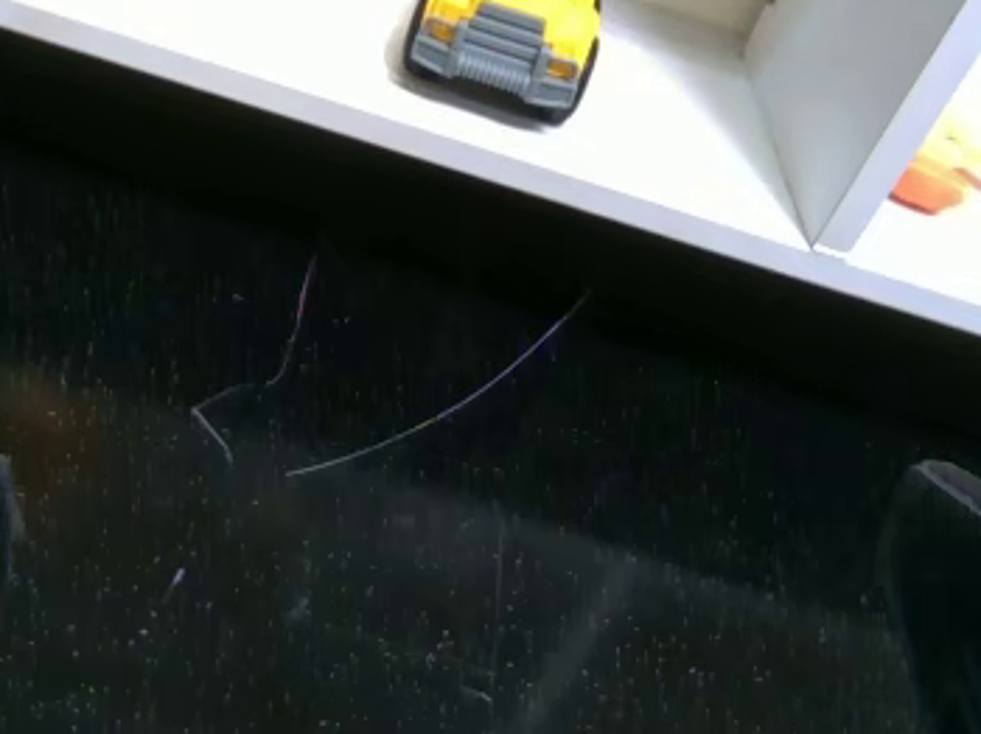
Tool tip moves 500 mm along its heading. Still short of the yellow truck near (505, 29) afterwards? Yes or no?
no
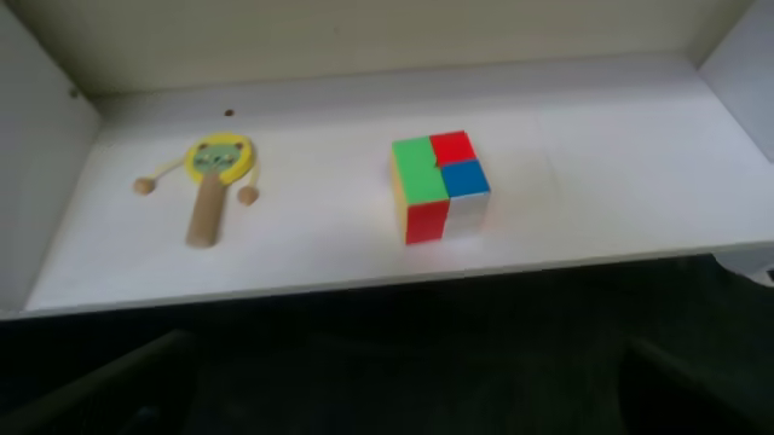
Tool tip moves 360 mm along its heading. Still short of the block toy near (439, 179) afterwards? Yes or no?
no
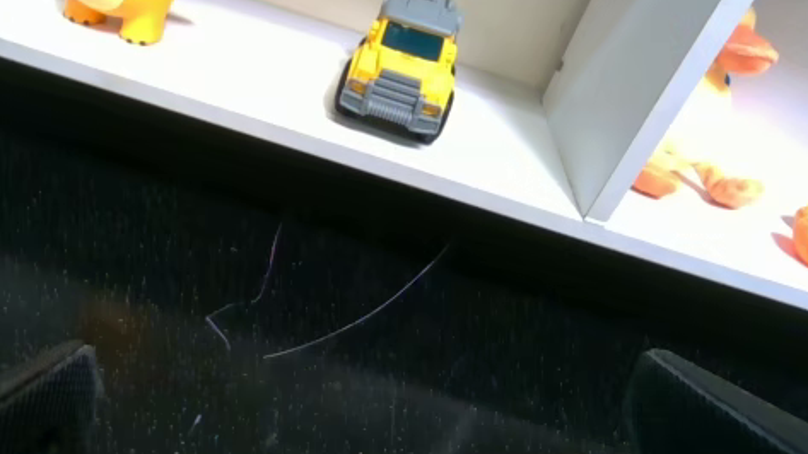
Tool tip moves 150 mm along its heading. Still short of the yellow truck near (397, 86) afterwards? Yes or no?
yes
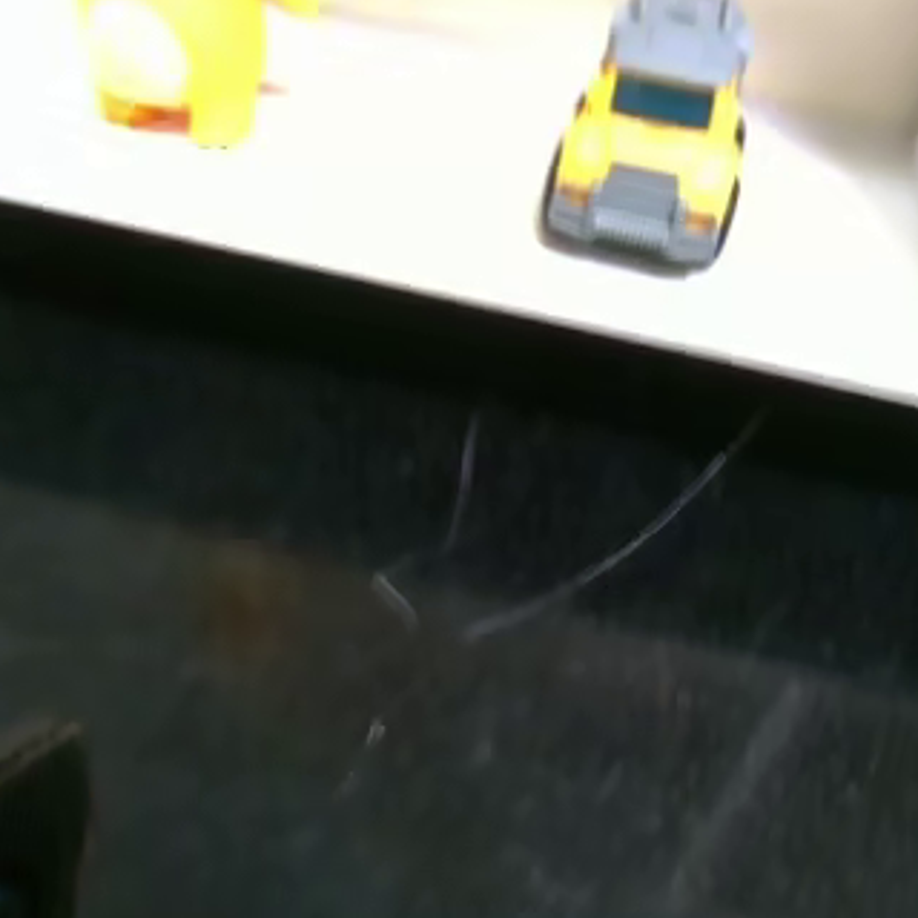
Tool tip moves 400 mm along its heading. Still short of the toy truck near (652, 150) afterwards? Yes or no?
no
